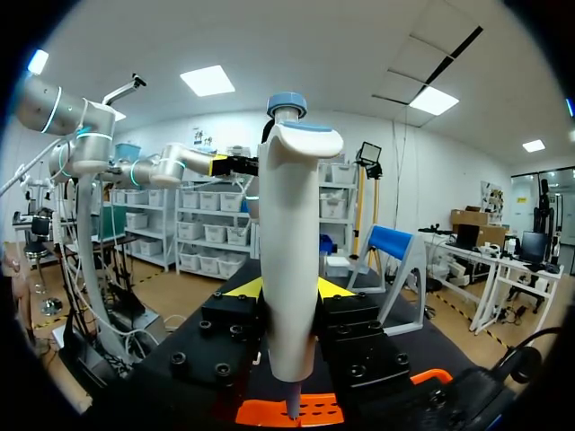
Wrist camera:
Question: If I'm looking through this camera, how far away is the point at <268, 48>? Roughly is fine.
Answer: 137 centimetres

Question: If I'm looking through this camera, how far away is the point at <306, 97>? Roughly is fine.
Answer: 235 centimetres

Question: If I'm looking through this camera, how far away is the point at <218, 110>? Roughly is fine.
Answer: 274 centimetres

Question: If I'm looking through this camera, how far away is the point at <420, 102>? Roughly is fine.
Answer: 186 centimetres

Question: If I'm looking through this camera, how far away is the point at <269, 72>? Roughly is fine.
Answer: 180 centimetres

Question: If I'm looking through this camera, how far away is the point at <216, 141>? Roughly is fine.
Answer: 277 centimetres

